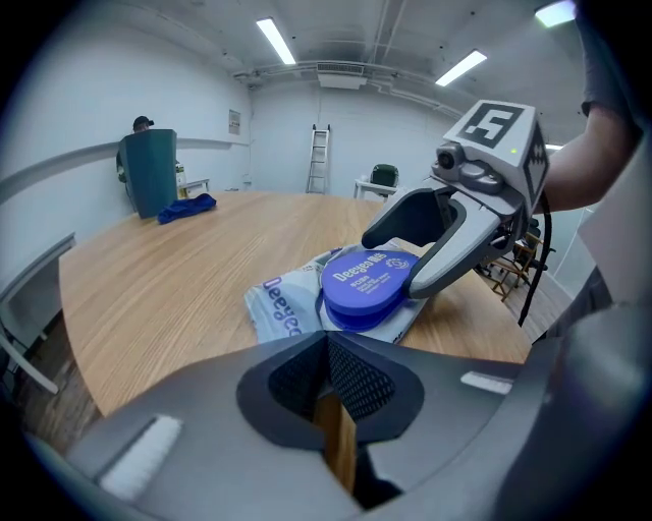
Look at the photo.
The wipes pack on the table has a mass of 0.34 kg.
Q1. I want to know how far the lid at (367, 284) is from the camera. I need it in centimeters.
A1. 12.7 centimeters or so.

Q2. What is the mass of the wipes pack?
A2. The wipes pack has a mass of 0.34 kg.

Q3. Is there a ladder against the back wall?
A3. Yes, there is.

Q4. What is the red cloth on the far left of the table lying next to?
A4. The cloth is blue, not red; it's beside a teal bin-like container.

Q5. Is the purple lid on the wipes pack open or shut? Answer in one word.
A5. Shut

